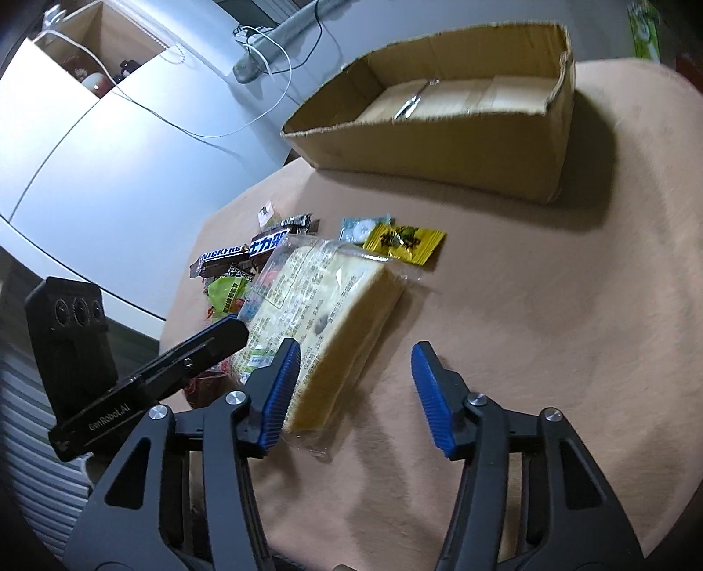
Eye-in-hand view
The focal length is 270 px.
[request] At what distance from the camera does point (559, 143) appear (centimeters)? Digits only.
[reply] 8.6
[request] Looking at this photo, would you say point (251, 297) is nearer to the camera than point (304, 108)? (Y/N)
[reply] Y
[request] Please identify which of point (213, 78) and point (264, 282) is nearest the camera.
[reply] point (264, 282)
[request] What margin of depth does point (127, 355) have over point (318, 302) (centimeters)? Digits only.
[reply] 23.8
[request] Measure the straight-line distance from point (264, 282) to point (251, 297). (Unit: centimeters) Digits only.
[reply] 1.7
